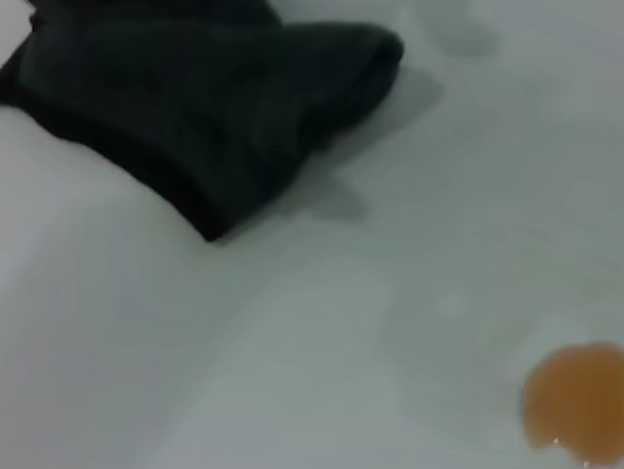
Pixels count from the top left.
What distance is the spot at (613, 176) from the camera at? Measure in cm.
31.9 cm, roughly.
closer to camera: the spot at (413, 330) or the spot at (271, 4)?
The nearer one is the spot at (413, 330).
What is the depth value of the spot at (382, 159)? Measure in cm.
About 34.5 cm from the camera.
